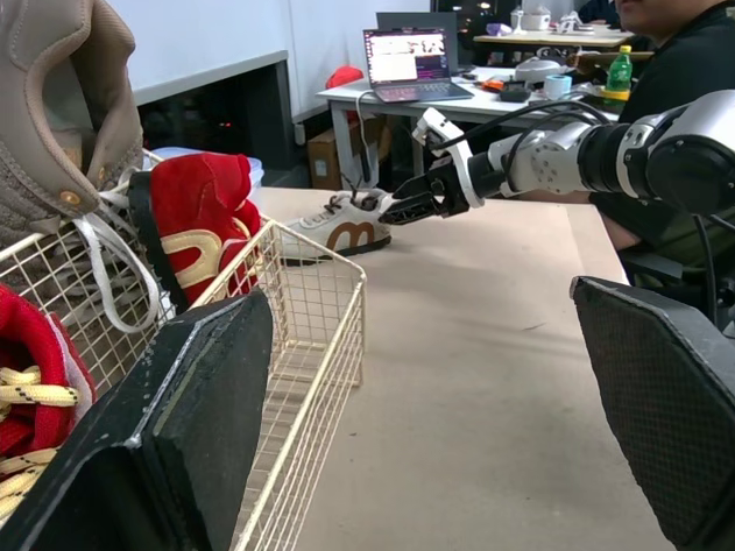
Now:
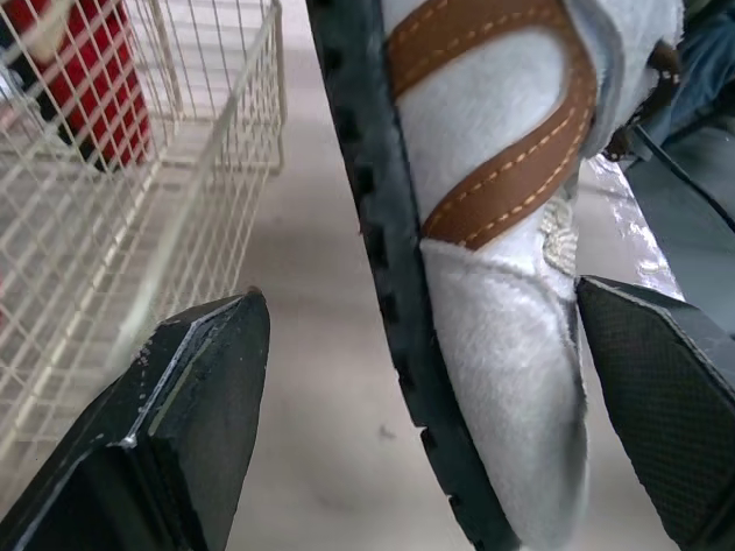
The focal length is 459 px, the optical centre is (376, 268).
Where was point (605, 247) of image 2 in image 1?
hidden
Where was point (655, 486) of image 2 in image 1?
on the gripper
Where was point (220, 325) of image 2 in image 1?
on the gripper
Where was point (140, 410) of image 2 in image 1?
on the gripper
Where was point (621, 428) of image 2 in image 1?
on the gripper
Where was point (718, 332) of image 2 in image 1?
on the gripper
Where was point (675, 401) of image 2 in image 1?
on the gripper
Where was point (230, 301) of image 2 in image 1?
on the gripper
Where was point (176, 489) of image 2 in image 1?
on the gripper
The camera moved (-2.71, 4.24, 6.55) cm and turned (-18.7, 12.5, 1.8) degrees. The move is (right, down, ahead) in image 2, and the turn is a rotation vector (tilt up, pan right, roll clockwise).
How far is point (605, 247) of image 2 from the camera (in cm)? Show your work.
In image 1: hidden, so can't triangulate
Estimated depth ≈ 29.5 cm
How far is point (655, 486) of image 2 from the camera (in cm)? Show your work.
In image 1: it moves with the camera, so can't triangulate
Estimated depth ≈ 7.4 cm
